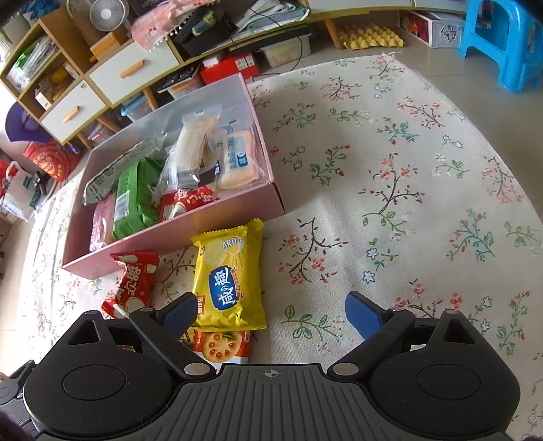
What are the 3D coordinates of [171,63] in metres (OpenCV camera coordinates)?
(-0.400, -0.673, 0.776)

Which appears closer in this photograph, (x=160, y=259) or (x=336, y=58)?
(x=160, y=259)

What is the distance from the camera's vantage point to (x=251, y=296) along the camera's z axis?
0.557 feet

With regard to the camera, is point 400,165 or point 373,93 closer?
point 400,165

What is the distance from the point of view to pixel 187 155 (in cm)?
22.6

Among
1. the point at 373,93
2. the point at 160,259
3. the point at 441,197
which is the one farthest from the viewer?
the point at 373,93

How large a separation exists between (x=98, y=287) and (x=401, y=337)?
295mm

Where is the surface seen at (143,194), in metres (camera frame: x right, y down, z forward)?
(-0.120, -0.037, 0.213)

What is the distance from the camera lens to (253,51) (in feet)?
2.826

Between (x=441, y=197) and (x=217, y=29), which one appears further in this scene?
(x=217, y=29)

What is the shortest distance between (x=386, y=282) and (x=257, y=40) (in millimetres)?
986

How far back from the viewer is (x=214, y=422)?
39mm

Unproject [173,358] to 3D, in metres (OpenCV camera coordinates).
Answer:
(-0.028, 0.035, 0.061)

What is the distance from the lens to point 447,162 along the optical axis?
18.9 cm

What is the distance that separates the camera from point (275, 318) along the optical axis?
179 millimetres

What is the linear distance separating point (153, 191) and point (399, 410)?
246 millimetres

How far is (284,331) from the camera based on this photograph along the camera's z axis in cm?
17.2

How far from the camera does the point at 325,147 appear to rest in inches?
9.22

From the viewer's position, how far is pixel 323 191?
21.3cm

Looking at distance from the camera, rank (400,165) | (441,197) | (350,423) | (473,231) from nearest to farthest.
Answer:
(350,423), (473,231), (441,197), (400,165)

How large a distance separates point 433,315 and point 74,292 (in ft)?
1.256

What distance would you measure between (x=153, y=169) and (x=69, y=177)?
137.0 centimetres

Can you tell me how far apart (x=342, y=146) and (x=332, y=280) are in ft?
0.429
